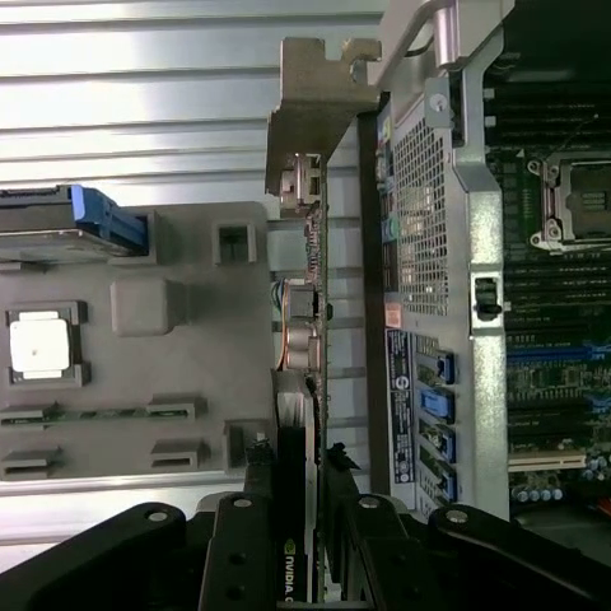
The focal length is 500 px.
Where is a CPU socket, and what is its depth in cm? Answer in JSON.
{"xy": [596, 190], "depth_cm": 38.0}
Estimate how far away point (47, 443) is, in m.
0.387
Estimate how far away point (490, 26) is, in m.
0.230
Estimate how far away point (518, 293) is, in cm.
38.2
